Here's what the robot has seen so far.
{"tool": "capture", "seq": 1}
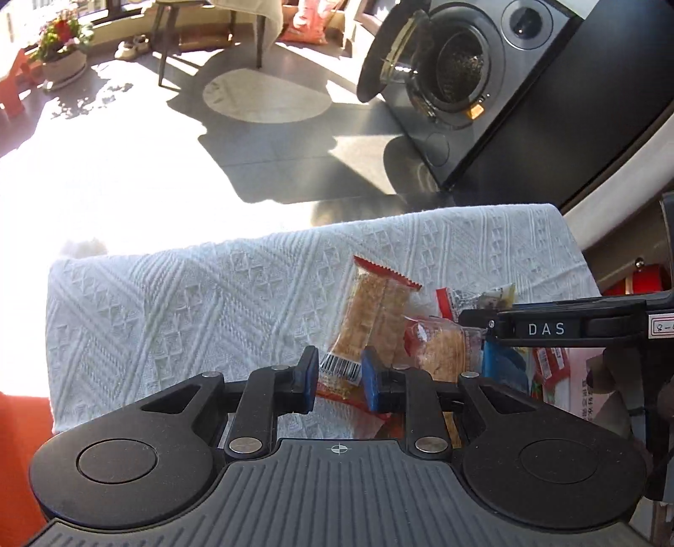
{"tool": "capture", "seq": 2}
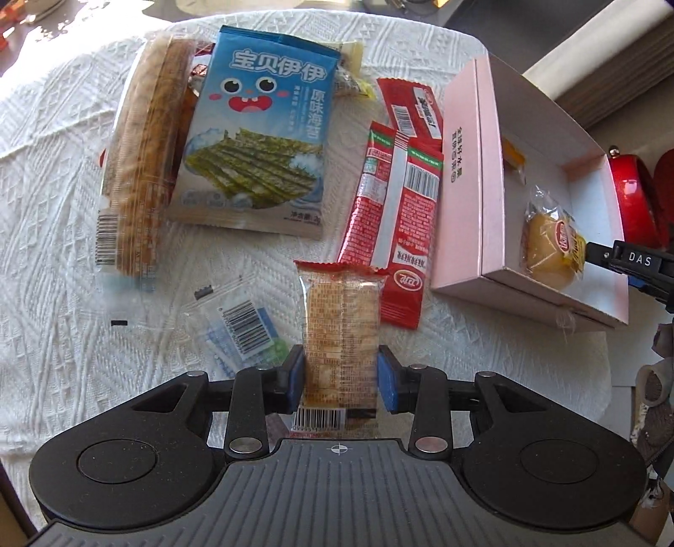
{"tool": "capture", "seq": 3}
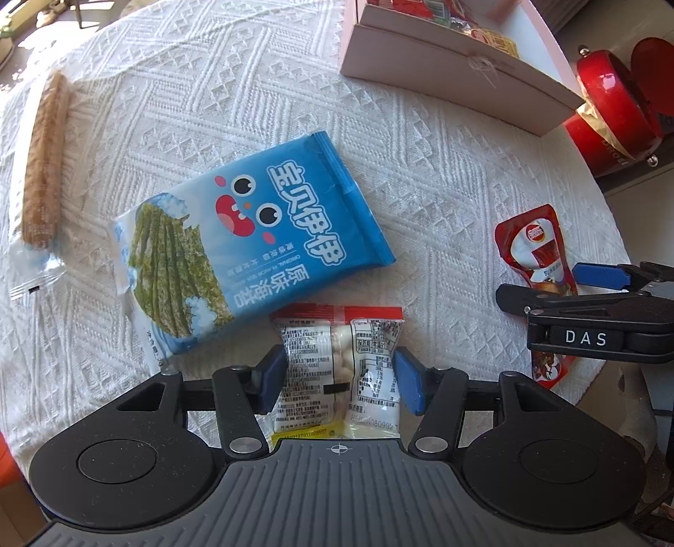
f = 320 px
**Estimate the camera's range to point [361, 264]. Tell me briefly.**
Close to 166 millimeters.

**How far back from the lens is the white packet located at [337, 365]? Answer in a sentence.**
It's roughly 141 millimeters from the lens.

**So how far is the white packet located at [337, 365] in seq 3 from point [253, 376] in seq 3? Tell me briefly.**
Straight line: 49 millimeters.

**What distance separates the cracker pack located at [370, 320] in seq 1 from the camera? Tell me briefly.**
Close to 192 millimeters.

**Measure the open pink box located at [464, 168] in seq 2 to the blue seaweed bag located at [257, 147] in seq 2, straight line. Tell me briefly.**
Roughly 137 millimeters.

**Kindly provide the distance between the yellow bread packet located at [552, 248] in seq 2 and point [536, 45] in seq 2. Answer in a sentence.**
That's roughly 727 millimeters.

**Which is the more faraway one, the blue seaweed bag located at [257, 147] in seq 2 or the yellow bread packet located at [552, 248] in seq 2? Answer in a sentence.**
The farther one is the yellow bread packet.

